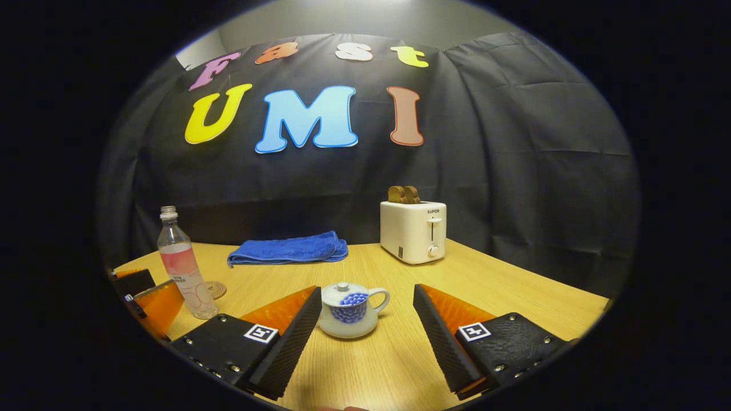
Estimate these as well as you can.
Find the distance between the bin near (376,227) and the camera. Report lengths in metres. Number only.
Not found
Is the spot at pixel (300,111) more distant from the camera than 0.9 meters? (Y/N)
N
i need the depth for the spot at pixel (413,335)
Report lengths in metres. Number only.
0.178
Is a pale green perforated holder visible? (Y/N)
N
